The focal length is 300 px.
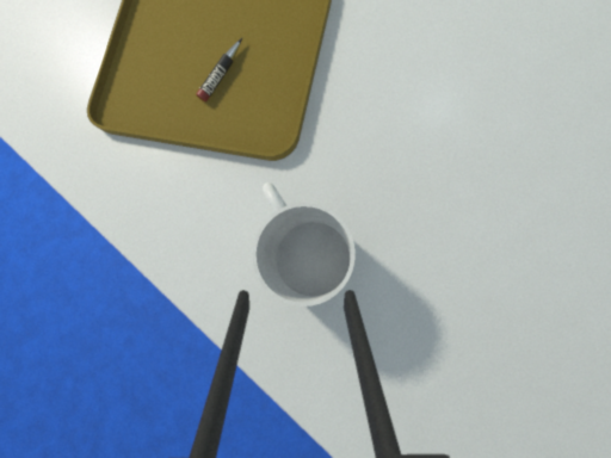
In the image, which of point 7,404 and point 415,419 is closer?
point 415,419

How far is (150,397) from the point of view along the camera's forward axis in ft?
3.957

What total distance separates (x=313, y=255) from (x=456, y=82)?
0.772ft

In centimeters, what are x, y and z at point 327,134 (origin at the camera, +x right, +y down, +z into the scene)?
(2.4, -10.3, 32.9)

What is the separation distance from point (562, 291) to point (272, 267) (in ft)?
0.872

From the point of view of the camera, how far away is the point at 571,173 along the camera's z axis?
0.290 meters

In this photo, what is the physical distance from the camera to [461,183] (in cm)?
30.2

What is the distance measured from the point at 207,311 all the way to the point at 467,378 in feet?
0.844

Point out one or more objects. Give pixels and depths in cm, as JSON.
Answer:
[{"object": "tray", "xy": [184, 54], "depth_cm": 36.5}, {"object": "mug", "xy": [302, 252], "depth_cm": 30.8}, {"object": "marker", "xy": [217, 73], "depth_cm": 34.1}]

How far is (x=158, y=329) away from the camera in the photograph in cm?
124.4

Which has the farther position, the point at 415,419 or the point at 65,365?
the point at 65,365

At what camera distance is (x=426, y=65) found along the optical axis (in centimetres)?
32.6

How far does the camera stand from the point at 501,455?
0.263m

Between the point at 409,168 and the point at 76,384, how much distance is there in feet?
5.181

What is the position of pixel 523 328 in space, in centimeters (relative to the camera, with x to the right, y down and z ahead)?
(19.8, 9.0, 27.5)

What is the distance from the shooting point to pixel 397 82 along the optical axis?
0.327 m

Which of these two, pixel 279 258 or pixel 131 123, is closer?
pixel 279 258

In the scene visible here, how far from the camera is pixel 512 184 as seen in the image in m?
0.296
